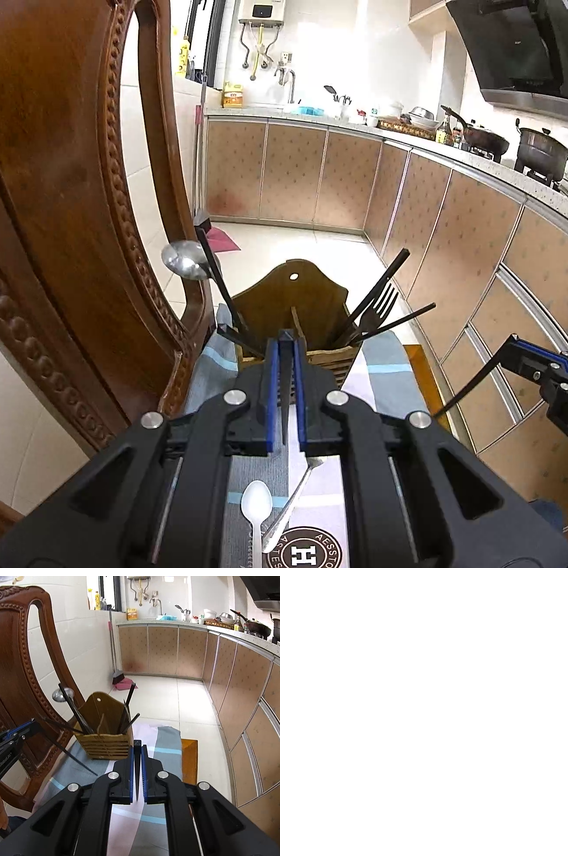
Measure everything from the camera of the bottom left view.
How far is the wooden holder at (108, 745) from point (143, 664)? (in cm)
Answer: Close to 158.4 cm.
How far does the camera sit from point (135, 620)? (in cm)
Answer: About 130.4 cm.
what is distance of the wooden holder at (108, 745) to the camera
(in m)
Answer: Estimated at 0.323 m.
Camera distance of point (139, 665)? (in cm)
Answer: It's 172.3 cm away.
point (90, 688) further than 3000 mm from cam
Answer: no
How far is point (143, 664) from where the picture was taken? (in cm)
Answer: It's roughly 170.4 cm from the lens.
